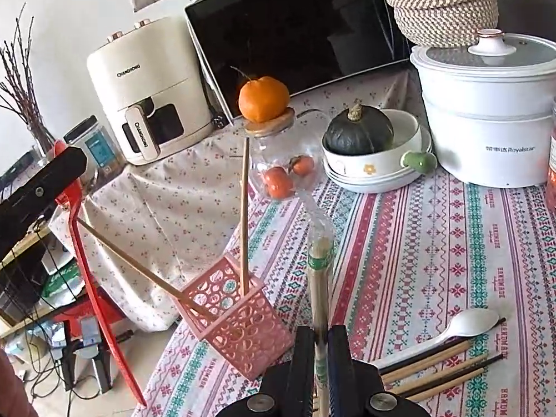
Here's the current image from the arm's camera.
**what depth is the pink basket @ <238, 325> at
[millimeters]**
The pink basket @ <238, 325> sits about 295 mm away.

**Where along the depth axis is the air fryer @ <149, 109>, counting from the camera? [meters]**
Around 0.577 m.

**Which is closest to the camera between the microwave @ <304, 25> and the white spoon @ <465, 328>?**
It looks like the white spoon is nearer.

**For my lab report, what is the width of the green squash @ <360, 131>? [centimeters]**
About 9.6 cm, judging by the image.

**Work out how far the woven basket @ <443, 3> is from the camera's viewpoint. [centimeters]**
The camera is 33.0 cm from the woven basket @ <443, 3>.

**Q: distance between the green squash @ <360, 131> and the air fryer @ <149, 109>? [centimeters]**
I get 43.1 cm.

